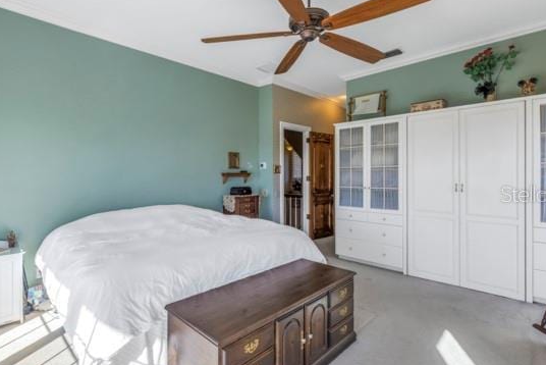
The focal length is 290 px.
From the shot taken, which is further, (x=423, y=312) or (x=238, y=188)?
(x=238, y=188)

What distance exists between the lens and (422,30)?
3286mm

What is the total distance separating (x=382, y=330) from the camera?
237cm

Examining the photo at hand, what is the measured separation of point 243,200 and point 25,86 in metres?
2.80

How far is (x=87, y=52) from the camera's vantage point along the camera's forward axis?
3.18 meters

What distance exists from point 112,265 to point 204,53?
306 centimetres

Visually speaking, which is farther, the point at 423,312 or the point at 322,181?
the point at 322,181

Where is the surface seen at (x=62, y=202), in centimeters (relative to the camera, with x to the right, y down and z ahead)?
(-219, 21, 298)

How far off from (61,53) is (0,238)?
1911mm

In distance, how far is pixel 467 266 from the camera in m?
3.24

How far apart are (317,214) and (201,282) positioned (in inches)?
165

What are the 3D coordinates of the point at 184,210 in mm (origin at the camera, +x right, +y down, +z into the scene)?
(-1019, 328, 3311)

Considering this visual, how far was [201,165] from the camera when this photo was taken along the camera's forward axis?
4207 mm

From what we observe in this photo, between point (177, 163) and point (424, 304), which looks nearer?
point (424, 304)

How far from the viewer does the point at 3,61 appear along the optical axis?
270 centimetres

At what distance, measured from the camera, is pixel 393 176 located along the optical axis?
3.87m

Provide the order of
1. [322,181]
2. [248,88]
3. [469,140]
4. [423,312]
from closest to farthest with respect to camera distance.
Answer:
[423,312]
[469,140]
[248,88]
[322,181]

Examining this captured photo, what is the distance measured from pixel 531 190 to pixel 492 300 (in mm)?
1180

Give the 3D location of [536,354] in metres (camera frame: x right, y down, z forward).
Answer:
(1.88, 1.23, 2.02)

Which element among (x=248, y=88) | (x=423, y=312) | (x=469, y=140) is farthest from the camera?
(x=248, y=88)

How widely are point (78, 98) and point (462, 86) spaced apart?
4.49 meters

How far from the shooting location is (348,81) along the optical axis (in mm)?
4780

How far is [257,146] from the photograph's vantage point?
506cm
